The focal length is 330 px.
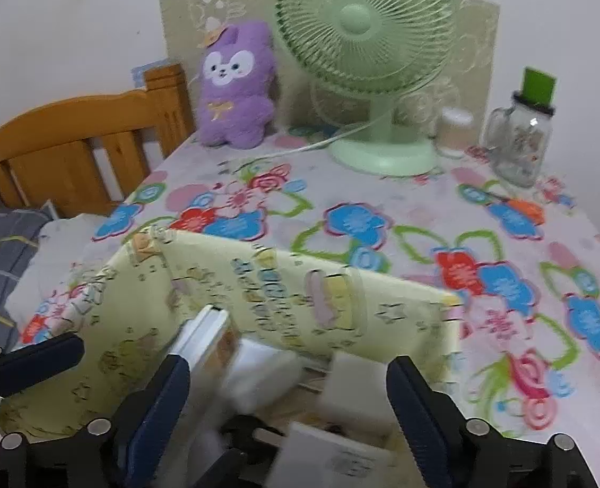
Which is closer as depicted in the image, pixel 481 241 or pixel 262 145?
pixel 481 241

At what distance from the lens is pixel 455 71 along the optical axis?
0.472 metres

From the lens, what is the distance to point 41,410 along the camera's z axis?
117 millimetres

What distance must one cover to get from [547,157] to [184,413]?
0.736m

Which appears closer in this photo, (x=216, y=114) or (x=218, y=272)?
(x=218, y=272)

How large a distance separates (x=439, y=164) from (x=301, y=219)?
264 mm

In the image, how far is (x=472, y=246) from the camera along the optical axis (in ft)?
1.063

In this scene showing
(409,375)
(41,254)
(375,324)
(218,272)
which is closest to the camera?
(409,375)

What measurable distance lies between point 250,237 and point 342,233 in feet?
0.317

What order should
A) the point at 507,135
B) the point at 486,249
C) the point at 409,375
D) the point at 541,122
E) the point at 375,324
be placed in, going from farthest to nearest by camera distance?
the point at 507,135 > the point at 541,122 > the point at 486,249 > the point at 375,324 > the point at 409,375

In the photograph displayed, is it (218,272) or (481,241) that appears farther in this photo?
(481,241)

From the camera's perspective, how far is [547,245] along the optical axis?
32.6 centimetres

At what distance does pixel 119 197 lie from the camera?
76.1 centimetres

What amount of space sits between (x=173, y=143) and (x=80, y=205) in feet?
1.332

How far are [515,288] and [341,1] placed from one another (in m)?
0.343

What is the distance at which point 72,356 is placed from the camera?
127 millimetres

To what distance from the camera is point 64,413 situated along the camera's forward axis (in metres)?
0.132

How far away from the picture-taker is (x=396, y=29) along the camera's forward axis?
28.0 cm

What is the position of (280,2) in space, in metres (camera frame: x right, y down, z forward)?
(-0.019, -0.290, 0.312)

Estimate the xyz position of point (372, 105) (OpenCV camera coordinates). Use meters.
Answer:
(0.107, -0.206, 0.448)

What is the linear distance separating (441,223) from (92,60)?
75.0cm

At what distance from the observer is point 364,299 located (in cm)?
16.5

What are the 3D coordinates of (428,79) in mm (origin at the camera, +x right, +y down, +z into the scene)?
(150, -196, 328)
